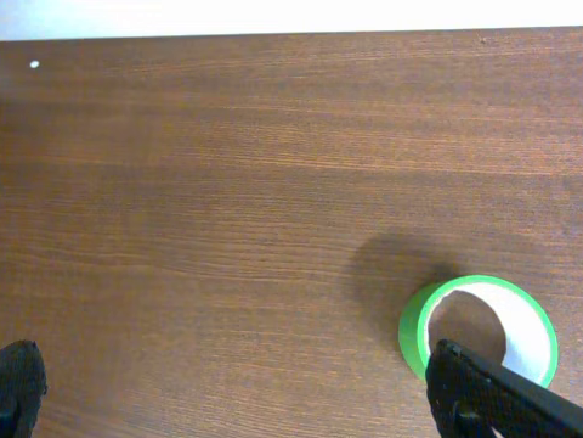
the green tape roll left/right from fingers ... right 209 millimetres
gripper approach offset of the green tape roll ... 142 millimetres
